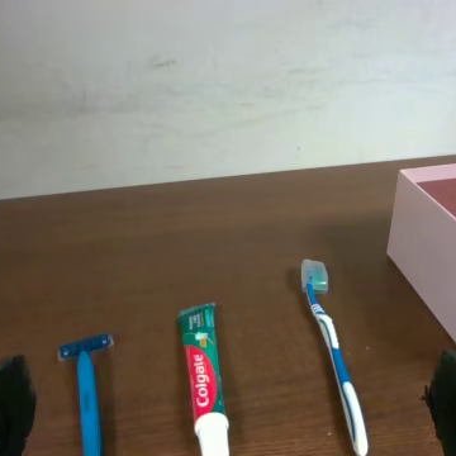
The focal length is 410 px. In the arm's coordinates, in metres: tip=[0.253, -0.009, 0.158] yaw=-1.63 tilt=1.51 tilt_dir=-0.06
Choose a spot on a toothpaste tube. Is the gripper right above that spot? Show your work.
Toothpaste tube: pixel (196, 318)
Spot straight below the gripper: below the image
Gap right in the image ≈ -0.040 m
Gap up in the image ≈ 0.183 m
Image right, in the arm's axes = (cos(yaw), sin(yaw)) = (cos(-1.63), sin(-1.63)) = (-0.059, -0.998)
Image up, in the arm's axes = (-sin(yaw), cos(yaw)) = (0.998, -0.059)
Move = gap right × image right + gap up × image up = -0.040 × (-0.059, -0.998) + 0.183 × (0.998, -0.059) = (0.185, 0.029) m
Goal = tip + move = (0.253, -0.009) + (0.185, 0.029) = (0.438, 0.020) m
Distance to move = √(0.185² + 0.029²) = 0.187 m
Lined up (within 0.02 m)? 0.187 ≥ 0.02, so no
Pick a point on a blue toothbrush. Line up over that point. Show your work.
Blue toothbrush: pixel (314, 272)
Spot straight below the gripper: below the image
Gap right in the image ≈ 0.063 m
Gap up in the image ≈ 0.240 m
Image right, in the arm's axes = (cos(yaw), sin(yaw)) = (cos(-1.63), sin(-1.63)) = (-0.059, -0.998)
Image up, in the arm's axes = (-sin(yaw), cos(yaw)) = (0.998, -0.059)
Move = gap right × image right + gap up × image up = 0.063 × (-0.059, -0.998) + 0.240 × (0.998, -0.059) = (0.236, -0.077) m
Goal = tip + move = (0.253, -0.009) + (0.236, -0.077) = (0.489, -0.086) m
Distance to move = √(0.236² + (-0.077)²) = 0.248 m
Lined up before the move (within 0.02 m)? 0.248 ≥ 0.02, so no
